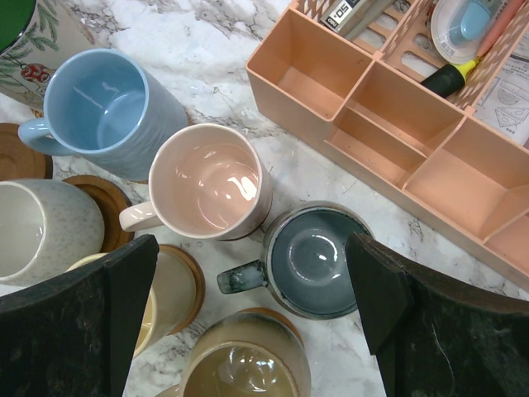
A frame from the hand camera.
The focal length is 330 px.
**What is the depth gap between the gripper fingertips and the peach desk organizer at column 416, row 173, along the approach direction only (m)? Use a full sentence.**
To be level with the peach desk organizer at column 416, row 173, the gripper must still advance 0.107 meters.

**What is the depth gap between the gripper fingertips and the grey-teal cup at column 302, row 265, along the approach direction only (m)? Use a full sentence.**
To be level with the grey-teal cup at column 302, row 265, the gripper must still advance 0.040 meters.

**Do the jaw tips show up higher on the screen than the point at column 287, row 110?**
No.

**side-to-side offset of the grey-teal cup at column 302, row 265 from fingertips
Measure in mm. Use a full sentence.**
The side offset from the fingertips to the grey-teal cup at column 302, row 265 works out to 35 millimeters right.

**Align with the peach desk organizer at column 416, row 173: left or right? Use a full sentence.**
The side of the gripper that the peach desk organizer at column 416, row 173 is on is the right.

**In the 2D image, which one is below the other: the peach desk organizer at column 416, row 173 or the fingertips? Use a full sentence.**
The fingertips appear below the peach desk organizer at column 416, row 173 in the 2D image.

